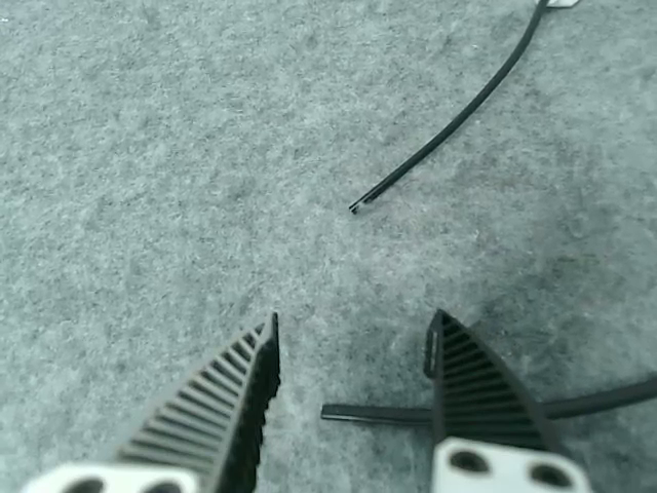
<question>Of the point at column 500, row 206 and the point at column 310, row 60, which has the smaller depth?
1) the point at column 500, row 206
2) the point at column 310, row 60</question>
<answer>1</answer>
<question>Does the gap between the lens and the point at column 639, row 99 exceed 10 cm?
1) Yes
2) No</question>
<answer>1</answer>
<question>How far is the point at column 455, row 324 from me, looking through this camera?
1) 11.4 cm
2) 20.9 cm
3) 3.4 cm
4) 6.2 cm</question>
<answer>1</answer>
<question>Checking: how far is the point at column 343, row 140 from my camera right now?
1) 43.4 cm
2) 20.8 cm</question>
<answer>2</answer>
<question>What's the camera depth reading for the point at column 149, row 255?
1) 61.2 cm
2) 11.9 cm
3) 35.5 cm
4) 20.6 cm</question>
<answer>4</answer>
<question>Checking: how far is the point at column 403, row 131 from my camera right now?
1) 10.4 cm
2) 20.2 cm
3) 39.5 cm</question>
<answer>2</answer>
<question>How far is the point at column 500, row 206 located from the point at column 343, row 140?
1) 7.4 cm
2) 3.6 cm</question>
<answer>1</answer>
